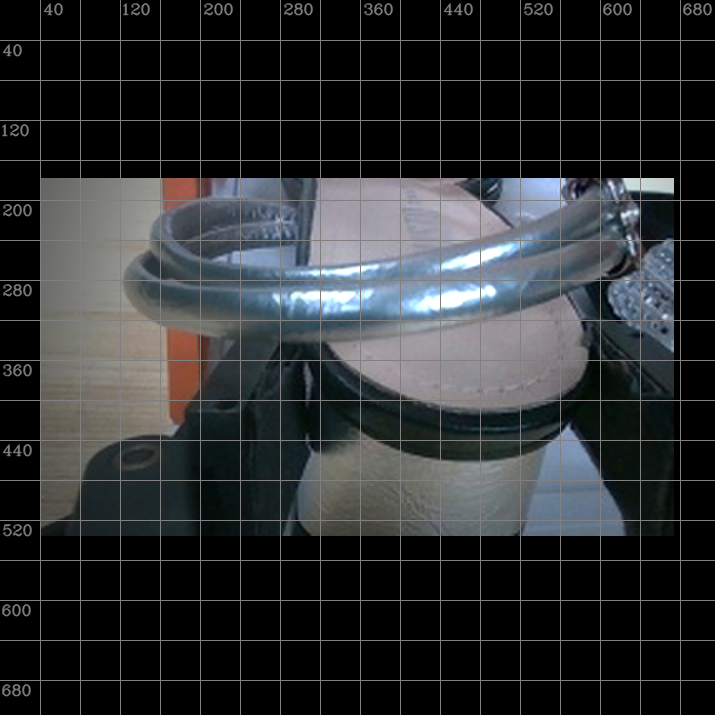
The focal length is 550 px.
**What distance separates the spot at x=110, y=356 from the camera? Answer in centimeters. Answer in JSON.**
{"result_cm": 16}

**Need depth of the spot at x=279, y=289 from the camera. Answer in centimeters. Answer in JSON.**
{"result_cm": 7}

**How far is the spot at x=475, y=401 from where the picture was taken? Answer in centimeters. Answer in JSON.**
{"result_cm": 8}

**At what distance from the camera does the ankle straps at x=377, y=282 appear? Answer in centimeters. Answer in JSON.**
{"result_cm": 7}

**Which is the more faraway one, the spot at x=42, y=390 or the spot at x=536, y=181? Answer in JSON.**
{"result": "spot at x=536, y=181"}

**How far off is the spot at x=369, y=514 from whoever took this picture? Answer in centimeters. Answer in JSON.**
{"result_cm": 9}

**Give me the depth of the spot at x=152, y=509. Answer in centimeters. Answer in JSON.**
{"result_cm": 6}

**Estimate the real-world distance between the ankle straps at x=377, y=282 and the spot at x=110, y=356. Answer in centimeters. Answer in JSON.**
{"result_cm": 11}

